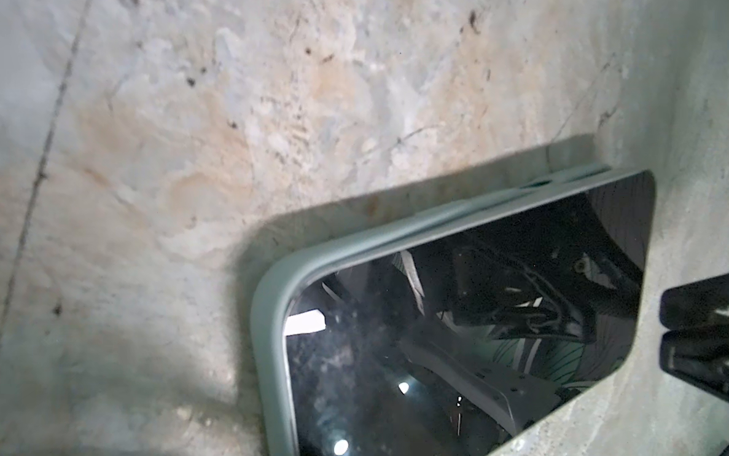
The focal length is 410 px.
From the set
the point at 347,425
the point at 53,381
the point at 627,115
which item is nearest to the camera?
the point at 53,381

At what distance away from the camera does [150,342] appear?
7.2cm

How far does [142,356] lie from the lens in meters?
0.071

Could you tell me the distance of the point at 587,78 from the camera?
170 mm

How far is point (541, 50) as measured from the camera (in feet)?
0.489

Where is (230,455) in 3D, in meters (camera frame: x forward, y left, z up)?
(0.085, 0.030, -0.048)

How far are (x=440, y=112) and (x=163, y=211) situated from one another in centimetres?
7.8

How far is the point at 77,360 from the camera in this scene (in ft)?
0.209

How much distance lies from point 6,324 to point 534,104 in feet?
0.501

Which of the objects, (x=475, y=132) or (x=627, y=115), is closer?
(x=475, y=132)

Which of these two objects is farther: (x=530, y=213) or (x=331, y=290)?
(x=530, y=213)

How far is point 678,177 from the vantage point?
0.238 m

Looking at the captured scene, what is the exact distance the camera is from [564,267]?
0.451 ft

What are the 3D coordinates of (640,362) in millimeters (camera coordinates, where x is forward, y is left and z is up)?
(239, -139, -67)

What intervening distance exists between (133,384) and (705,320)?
19.4 centimetres

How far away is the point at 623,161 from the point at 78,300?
206 mm

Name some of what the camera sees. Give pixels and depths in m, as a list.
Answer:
- pale grey-green phone case (272, 351): 0.078 m

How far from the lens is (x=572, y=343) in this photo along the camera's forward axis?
14.7 centimetres
